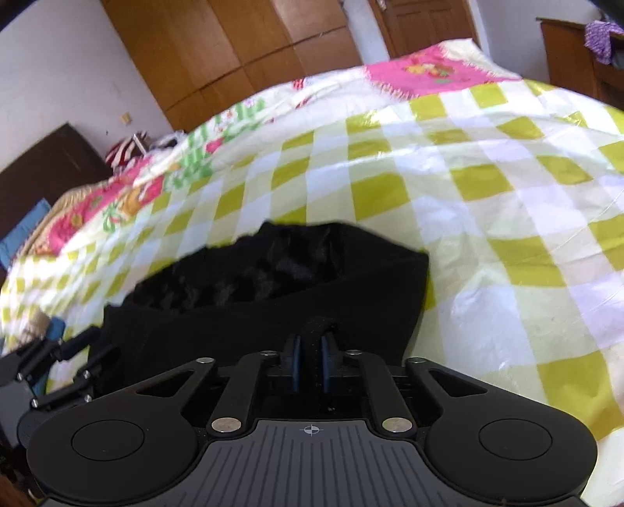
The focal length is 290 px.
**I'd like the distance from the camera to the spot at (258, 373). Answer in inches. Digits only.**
3.2

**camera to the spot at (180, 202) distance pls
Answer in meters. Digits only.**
0.529

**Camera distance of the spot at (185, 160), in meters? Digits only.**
0.766

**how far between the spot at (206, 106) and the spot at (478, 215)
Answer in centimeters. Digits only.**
241.8

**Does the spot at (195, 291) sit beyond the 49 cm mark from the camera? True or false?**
False

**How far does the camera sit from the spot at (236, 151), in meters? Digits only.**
0.527

